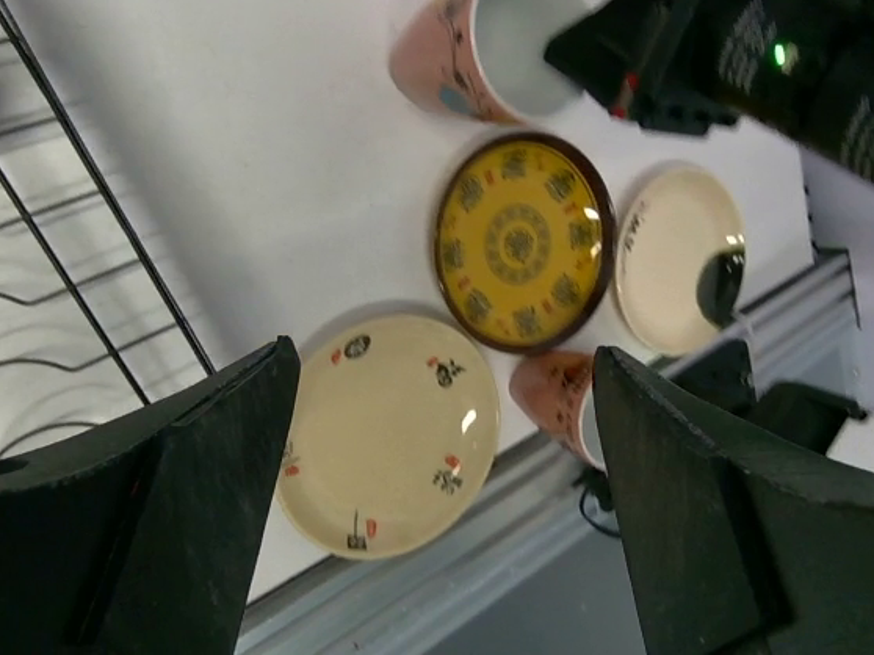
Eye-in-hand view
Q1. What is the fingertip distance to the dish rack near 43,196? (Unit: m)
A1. 0.246

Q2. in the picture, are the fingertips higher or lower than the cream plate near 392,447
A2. higher

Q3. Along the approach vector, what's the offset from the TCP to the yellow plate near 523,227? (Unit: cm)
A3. 22.2

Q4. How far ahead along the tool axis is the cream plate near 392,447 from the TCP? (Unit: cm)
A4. 8.7

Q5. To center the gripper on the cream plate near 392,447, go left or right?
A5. left

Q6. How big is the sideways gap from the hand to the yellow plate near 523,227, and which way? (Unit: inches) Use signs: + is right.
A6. +1.7

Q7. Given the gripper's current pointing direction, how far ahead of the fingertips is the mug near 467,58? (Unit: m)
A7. 0.186

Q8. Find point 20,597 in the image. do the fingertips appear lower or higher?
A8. higher

